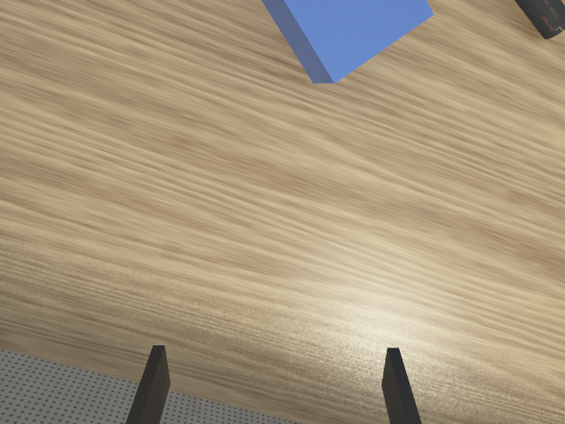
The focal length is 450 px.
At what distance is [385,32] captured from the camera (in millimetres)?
213

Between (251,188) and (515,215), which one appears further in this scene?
(515,215)

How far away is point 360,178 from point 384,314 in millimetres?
105

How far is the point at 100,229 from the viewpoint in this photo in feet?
0.98

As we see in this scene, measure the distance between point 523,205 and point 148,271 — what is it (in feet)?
0.87

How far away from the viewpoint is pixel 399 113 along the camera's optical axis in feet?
0.97

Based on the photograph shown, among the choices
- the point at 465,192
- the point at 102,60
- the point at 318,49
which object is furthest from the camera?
the point at 465,192

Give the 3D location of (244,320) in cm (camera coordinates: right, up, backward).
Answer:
(-2.7, -7.8, -32.7)

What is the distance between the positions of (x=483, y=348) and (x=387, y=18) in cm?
26.2

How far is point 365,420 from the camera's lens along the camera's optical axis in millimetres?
359

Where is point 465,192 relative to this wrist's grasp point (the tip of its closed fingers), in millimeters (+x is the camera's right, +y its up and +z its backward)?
(129, 64, -163)

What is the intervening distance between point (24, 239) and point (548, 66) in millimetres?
362

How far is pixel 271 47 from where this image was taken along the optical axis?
0.28 m

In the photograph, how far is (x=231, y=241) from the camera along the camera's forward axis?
0.31 m

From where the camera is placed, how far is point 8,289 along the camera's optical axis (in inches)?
12.04

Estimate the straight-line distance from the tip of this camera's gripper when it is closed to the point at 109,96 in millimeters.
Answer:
204

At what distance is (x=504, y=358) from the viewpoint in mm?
354

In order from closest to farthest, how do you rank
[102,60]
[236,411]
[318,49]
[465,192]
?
[318,49] < [102,60] < [465,192] < [236,411]

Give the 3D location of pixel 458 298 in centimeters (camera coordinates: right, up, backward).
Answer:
(13.1, -6.4, -33.6)

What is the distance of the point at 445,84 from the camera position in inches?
11.51

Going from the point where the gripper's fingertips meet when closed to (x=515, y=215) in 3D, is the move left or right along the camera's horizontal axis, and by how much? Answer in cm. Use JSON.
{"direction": "right", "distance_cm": 16.8}

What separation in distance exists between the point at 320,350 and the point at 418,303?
3.15 inches

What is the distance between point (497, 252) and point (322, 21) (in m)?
0.22

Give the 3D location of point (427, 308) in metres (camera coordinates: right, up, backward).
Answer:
(0.108, -0.072, -0.336)

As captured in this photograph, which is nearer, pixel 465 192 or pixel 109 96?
pixel 109 96

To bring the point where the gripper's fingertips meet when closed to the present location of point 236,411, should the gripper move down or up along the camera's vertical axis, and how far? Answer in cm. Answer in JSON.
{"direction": "down", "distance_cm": 24.6}
